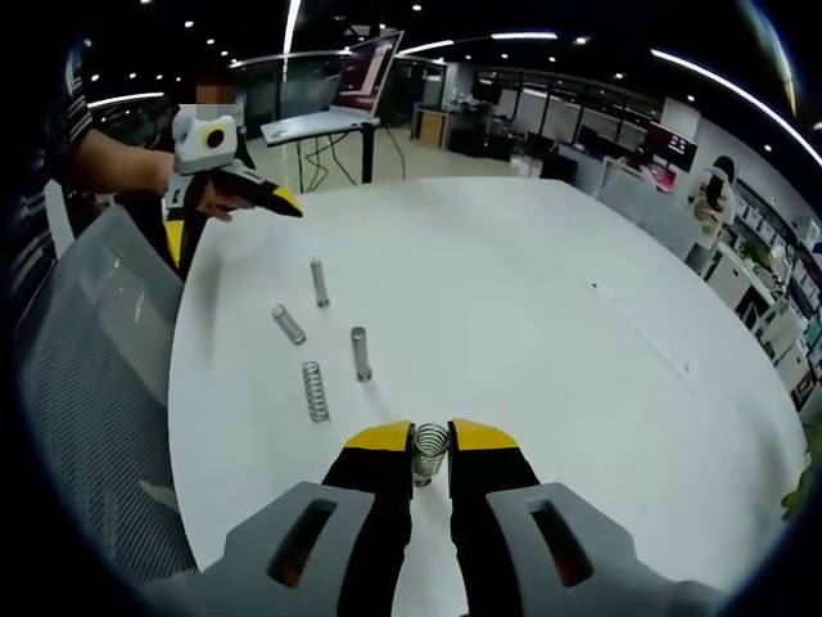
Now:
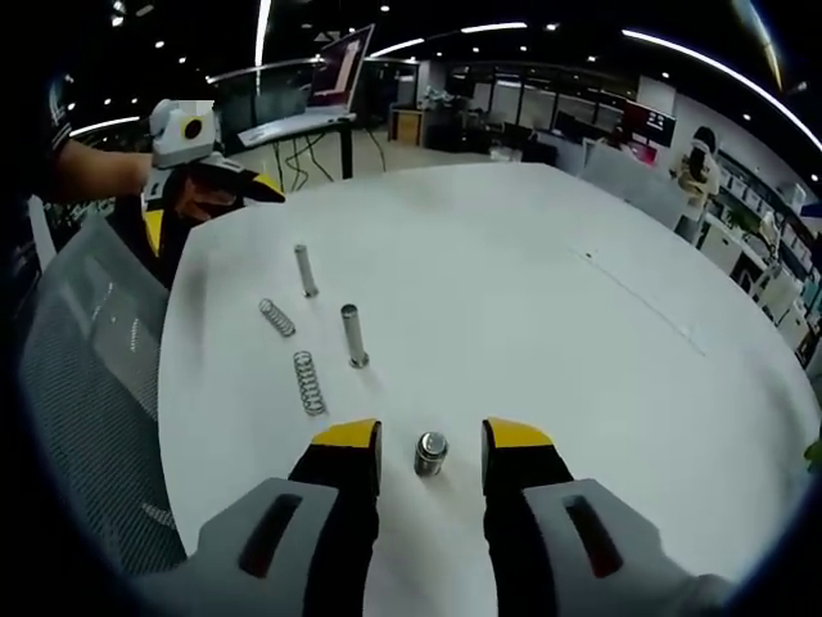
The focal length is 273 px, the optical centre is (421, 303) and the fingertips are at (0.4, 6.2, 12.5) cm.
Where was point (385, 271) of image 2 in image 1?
[395, 288]
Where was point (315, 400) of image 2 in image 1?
[320, 408]
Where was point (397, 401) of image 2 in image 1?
[397, 413]
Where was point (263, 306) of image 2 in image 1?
[276, 311]
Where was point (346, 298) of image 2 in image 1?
[355, 314]
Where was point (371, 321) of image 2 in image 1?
[378, 337]
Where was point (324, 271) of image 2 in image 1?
[336, 283]
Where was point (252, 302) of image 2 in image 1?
[265, 306]
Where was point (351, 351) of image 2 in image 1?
[357, 366]
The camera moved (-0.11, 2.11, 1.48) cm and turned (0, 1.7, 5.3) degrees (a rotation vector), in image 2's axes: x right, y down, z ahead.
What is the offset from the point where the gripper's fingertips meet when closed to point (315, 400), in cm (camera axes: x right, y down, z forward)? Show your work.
Match in image 1: (320, 408)
Lens distortion: too large to triangulate
Depth by eye ≈ 18.3 cm
Right of the camera ≈ -7.9 cm
Down from the camera ≈ 7.2 cm
Offset = (right, down, depth) - fingertips = (-7.9, 7.2, 18.3) - (0.4, 6.2, 12.5) = (-8.3, 1.0, 5.8) cm
Between the fingers? no
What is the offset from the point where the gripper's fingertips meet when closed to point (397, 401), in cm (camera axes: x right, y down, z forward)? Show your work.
Match in image 1: (397, 413)
Lens distortion: too large to triangulate
Depth by eye ≈ 19.0 cm
Right of the camera ≈ -1.8 cm
Down from the camera ≈ 7.2 cm
Offset = (right, down, depth) - fingertips = (-1.8, 7.2, 19.0) - (0.4, 6.2, 12.5) = (-2.2, 1.0, 6.5) cm
Between the fingers? no
